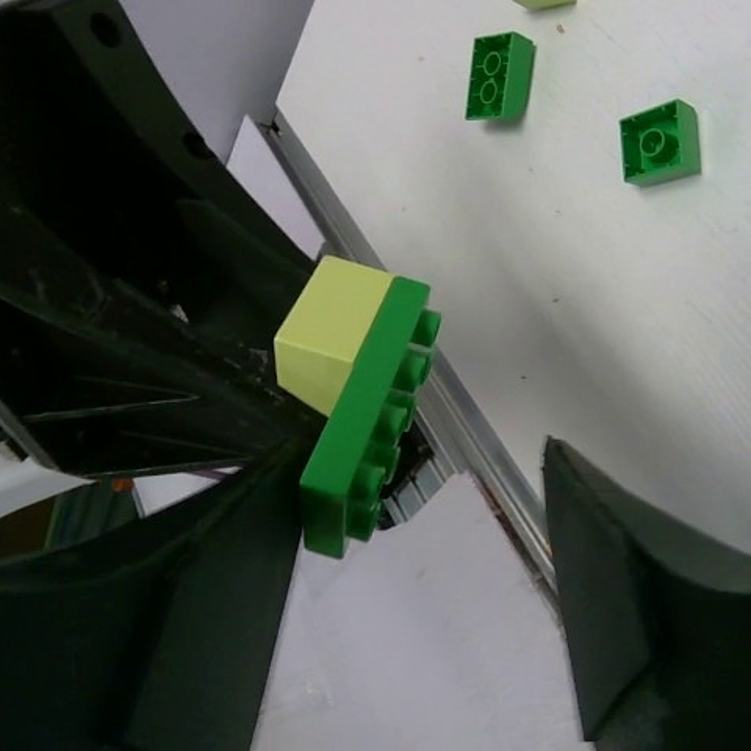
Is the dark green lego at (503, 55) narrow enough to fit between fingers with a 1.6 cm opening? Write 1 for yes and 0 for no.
0
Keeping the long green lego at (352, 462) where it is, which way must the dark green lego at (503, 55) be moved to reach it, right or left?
Left
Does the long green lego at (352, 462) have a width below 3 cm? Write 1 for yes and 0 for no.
1
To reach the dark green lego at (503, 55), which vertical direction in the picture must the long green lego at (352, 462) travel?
Up
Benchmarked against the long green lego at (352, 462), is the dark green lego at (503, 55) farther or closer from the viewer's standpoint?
Farther
